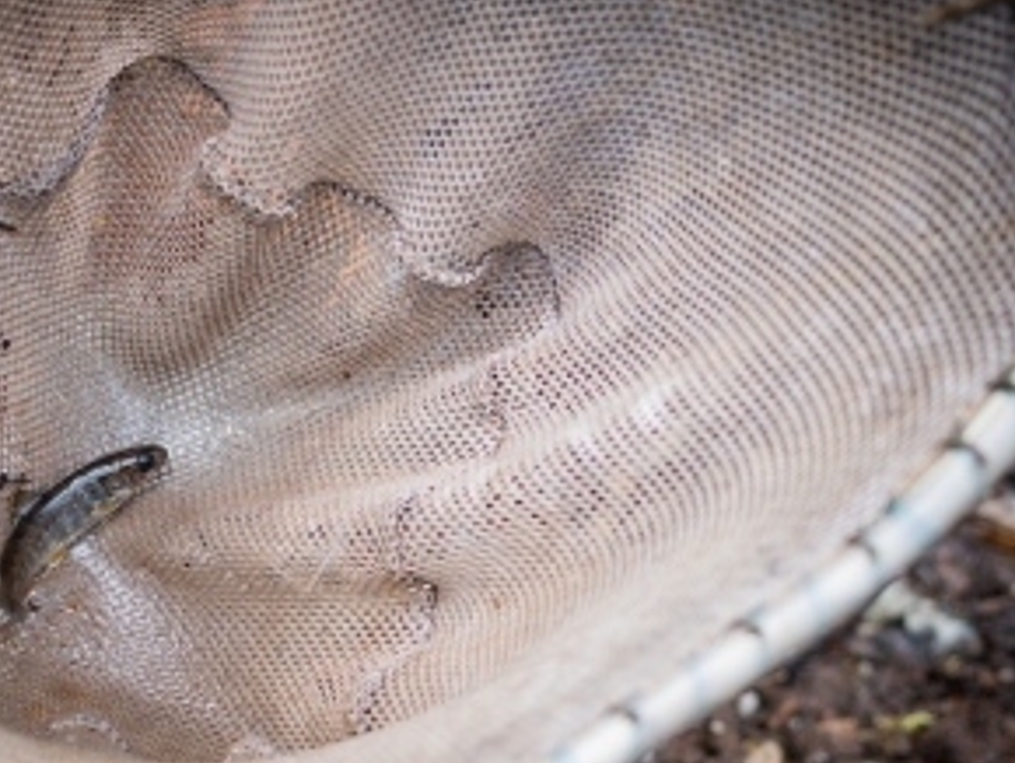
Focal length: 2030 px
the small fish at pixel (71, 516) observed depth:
52 cm
